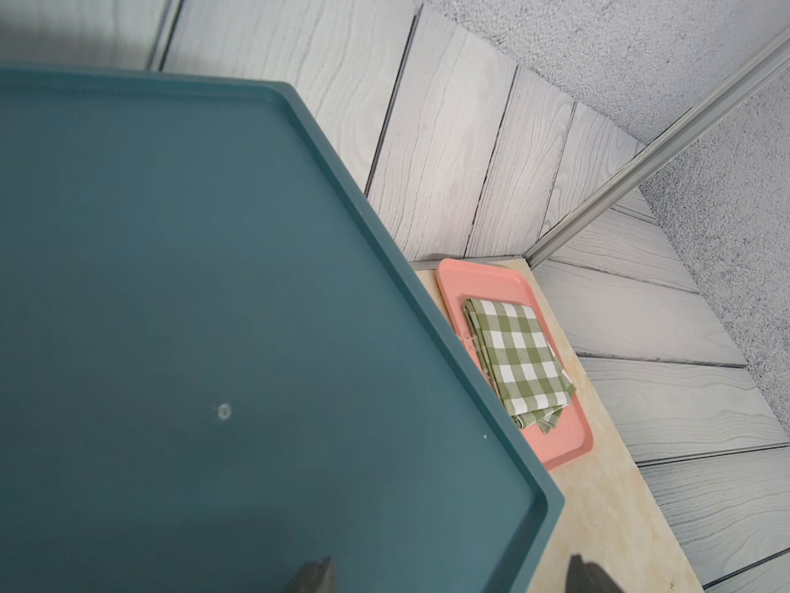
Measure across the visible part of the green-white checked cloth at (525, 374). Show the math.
Real span ≈ 19.1 cm
Edges: (486, 300), (554, 426)
Span in the image = sqrt((554 - 486)^2 + (426 - 300)^2) = 143 px
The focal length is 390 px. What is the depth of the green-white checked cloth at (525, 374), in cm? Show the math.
Distance from the camera = focal length * real span / span in the image = 390 * 19.1 / 143 = 52.1 cm
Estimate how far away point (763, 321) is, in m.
0.60
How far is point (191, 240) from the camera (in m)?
0.14
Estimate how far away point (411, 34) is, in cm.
28.4
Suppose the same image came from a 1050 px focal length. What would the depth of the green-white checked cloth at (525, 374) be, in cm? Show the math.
Distance from the camera = focal length * real span / span in the image = 1050 * 19.1 / 143 = 140.2 cm
